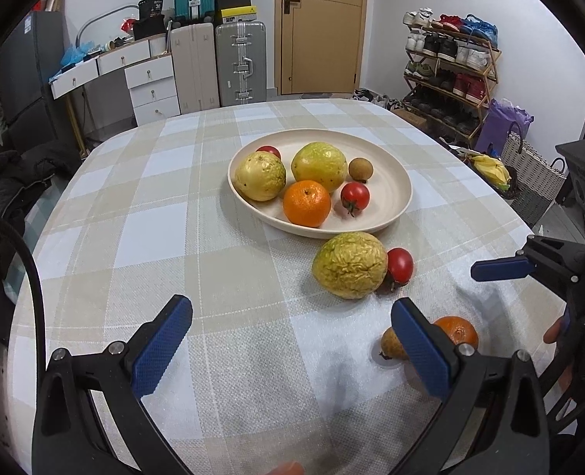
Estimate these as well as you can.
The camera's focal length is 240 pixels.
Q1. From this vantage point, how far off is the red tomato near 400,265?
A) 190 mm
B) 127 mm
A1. A

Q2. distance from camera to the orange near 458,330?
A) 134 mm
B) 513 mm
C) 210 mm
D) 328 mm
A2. A

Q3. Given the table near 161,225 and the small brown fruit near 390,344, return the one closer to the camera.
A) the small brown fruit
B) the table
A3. A

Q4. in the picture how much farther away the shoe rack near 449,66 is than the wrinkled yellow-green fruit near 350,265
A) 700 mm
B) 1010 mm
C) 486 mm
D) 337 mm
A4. B

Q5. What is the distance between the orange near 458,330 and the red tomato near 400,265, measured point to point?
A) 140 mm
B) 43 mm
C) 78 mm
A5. C

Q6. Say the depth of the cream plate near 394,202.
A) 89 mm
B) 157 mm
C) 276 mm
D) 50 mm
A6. C

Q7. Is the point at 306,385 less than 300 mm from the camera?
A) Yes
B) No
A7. A

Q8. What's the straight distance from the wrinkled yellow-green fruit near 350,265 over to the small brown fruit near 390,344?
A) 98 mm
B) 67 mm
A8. B

